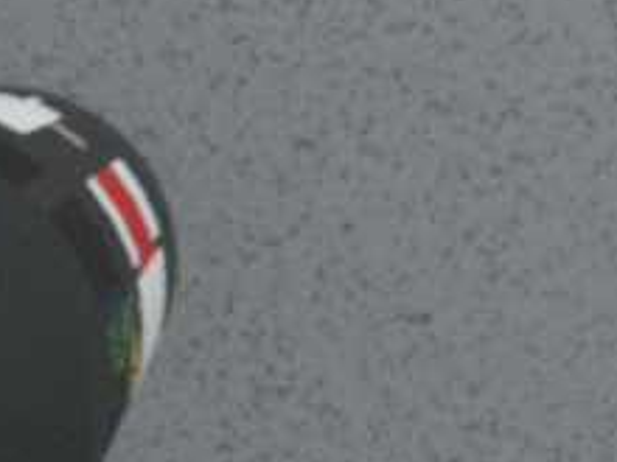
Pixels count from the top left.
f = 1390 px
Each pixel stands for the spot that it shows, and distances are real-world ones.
- line length point (284, 88) to point (363, 343): 2 in
- point-to-point distance point (495, 441)–point (307, 68): 3 in
- point (394, 413) observed depth: 9 in
- camera depth of point (200, 329): 9 in
- camera depth of point (284, 88): 9 in
- range to point (495, 441): 9 in
